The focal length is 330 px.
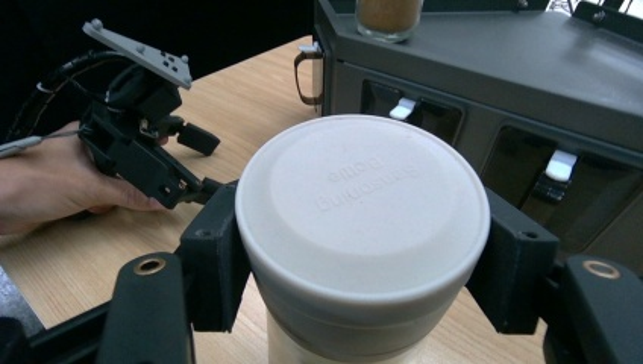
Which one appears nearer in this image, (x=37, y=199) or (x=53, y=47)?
(x=37, y=199)

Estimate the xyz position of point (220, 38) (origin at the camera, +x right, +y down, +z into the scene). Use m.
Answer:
(-0.394, -0.572, 1.298)

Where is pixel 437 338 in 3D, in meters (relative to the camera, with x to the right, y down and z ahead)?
(0.075, 0.099, 0.209)

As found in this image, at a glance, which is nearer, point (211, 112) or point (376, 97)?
point (376, 97)

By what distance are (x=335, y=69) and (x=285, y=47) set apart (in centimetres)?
39.0

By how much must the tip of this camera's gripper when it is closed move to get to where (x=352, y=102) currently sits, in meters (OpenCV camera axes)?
(0.018, -0.075, 0.160)

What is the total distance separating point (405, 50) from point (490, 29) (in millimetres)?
161

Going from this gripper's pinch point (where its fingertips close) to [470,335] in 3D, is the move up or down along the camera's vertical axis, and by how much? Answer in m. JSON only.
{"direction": "down", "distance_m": 0.090}

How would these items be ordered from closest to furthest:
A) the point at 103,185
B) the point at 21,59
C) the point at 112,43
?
1. the point at 112,43
2. the point at 103,185
3. the point at 21,59

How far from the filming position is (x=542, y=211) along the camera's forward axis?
0.631ft

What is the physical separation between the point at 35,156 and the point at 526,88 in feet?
1.052

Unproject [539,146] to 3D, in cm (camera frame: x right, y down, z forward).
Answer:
(13.2, -2.2, 19.8)

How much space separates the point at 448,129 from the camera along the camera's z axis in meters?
0.232

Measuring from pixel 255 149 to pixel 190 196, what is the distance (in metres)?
0.125

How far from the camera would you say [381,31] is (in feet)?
0.918

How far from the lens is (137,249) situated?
0.257 metres

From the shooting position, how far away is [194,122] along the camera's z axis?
1.325 feet

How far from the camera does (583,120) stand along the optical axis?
0.594ft

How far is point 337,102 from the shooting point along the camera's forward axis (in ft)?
0.937

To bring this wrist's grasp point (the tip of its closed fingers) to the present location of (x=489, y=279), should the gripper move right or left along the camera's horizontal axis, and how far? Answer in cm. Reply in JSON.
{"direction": "right", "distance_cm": 2.9}

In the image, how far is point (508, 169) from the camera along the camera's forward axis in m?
0.217

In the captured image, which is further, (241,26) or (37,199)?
(241,26)

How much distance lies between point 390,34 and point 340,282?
27.5 cm

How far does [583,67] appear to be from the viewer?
0.257 metres

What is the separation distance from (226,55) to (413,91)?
129.3 centimetres

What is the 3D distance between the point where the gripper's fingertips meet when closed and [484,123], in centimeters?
15.0

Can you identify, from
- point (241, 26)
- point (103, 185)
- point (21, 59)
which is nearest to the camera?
point (103, 185)
